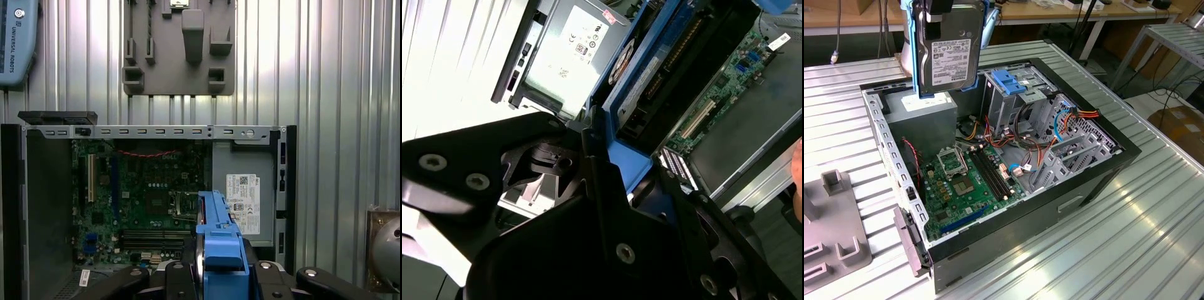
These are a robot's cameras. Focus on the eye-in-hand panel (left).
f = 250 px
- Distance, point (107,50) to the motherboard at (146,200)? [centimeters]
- 29.3 centimeters
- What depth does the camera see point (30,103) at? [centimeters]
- 46.8 centimeters
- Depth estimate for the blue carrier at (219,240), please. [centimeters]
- 12.4 centimeters
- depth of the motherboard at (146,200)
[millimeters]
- 454 millimeters
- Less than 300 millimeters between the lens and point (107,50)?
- No
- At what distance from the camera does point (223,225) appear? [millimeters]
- 151 millimeters
